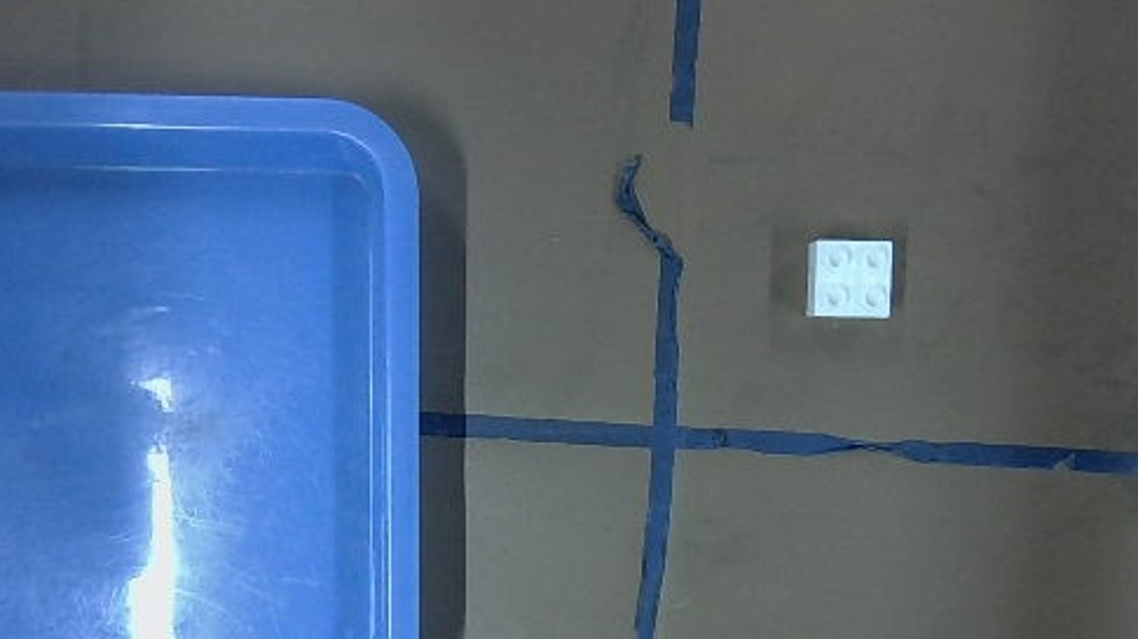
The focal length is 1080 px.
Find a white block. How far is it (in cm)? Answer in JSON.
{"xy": [851, 275], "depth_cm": 45.2}
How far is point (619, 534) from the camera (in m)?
0.480
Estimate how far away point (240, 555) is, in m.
0.476
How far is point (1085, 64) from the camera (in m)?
0.466
